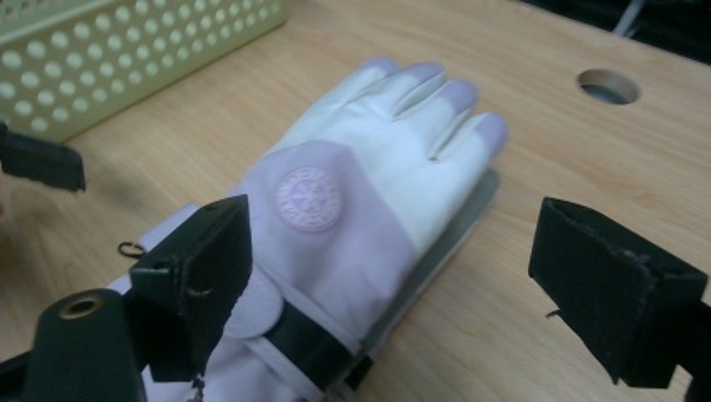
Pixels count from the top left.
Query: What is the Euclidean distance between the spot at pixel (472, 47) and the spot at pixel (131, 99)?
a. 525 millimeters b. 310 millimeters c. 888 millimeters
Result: b. 310 millimeters
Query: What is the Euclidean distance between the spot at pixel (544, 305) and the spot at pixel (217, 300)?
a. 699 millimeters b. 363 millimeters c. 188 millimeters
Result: c. 188 millimeters
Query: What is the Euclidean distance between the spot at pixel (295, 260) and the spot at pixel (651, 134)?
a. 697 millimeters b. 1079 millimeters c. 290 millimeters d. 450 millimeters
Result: c. 290 millimeters
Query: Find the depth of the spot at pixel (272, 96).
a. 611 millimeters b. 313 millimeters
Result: b. 313 millimeters
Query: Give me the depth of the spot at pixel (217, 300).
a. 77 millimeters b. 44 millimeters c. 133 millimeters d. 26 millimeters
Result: a. 77 millimeters
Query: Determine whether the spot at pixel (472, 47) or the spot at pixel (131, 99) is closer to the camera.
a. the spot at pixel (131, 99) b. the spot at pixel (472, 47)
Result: a. the spot at pixel (131, 99)
